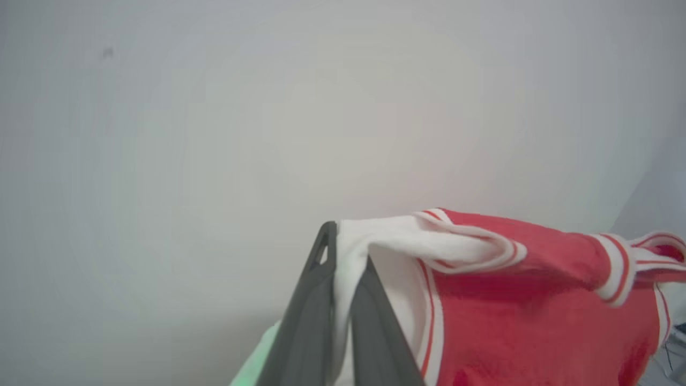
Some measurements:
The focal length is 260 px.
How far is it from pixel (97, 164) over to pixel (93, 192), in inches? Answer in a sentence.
The distance is about 1.0 inches.
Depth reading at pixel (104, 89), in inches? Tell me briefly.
Looks like 7.6 inches.
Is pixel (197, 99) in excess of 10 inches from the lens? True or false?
false
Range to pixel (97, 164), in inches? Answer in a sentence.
It's roughly 8.1 inches from the lens.
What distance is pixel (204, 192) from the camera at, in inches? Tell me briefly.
Somewhere near 9.2 inches.
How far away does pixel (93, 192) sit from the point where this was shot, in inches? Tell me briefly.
8.3 inches.
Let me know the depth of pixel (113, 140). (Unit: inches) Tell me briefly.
Depth: 8.0 inches.
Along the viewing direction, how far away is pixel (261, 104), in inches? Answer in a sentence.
I'd estimate 8.9 inches.
